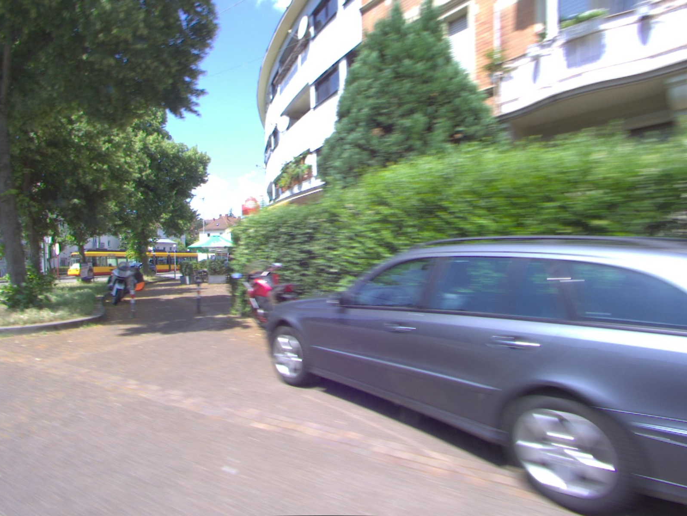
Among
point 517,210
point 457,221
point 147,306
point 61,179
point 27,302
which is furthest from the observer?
point 61,179

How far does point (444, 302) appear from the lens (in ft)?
10.4

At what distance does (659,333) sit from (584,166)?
8.37 ft

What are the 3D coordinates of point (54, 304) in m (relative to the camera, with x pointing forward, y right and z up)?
(9.68, -6.87, -1.06)

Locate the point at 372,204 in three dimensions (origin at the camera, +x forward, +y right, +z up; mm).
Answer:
(6065, 401, 737)

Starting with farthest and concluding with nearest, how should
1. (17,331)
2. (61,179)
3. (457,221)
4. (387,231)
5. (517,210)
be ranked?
(61,179), (17,331), (387,231), (457,221), (517,210)

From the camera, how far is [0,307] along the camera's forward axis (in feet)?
30.4

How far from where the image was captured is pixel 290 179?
19296 millimetres

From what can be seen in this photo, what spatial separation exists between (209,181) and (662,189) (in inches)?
1208

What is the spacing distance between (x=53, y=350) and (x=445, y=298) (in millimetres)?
6139

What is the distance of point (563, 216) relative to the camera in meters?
4.27

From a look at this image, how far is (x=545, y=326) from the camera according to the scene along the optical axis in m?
2.51

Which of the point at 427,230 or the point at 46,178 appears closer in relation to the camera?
the point at 427,230

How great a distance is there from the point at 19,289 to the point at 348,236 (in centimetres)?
793

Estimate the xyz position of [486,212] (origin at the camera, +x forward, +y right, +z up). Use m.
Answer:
(4.88, 1.62, 0.49)

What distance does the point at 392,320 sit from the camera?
3.36 metres

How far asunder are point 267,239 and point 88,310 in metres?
4.71

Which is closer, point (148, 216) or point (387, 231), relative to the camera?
point (387, 231)

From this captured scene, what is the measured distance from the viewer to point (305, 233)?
7331 millimetres

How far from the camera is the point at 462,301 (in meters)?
4.72

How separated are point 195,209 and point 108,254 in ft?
85.0

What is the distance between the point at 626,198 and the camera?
393 centimetres

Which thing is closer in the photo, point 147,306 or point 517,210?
point 517,210
